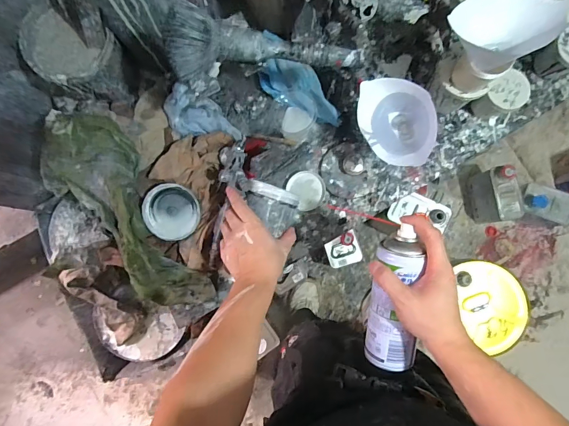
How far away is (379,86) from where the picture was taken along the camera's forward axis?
0.54m

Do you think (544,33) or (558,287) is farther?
(558,287)

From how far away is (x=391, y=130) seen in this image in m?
0.59

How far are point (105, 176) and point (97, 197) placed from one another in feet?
0.19

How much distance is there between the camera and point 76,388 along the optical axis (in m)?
1.35

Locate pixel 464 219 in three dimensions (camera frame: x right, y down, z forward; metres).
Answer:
(0.635, 0.023, 1.283)

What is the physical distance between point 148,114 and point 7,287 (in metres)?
1.23

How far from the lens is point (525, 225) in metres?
1.27

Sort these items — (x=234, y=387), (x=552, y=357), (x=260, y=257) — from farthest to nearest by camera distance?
1. (x=552, y=357)
2. (x=260, y=257)
3. (x=234, y=387)

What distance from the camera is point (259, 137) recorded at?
669 mm

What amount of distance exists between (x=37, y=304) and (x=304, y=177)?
1.27 meters

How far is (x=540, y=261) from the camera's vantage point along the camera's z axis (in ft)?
4.05

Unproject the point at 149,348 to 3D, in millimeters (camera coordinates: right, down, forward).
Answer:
(-376, 379, 1032)

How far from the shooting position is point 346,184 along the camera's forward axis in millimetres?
653

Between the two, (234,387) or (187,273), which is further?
(187,273)

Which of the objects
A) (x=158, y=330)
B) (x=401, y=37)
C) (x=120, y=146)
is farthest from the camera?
(x=158, y=330)

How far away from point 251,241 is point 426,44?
0.48 m

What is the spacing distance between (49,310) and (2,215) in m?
0.40

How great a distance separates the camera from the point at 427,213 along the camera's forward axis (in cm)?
101.2

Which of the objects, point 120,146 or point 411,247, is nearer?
point 411,247

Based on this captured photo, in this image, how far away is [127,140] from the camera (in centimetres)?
61.8

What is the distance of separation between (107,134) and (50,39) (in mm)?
165

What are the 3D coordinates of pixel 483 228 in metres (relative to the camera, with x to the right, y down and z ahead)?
(0.684, 0.054, 1.254)
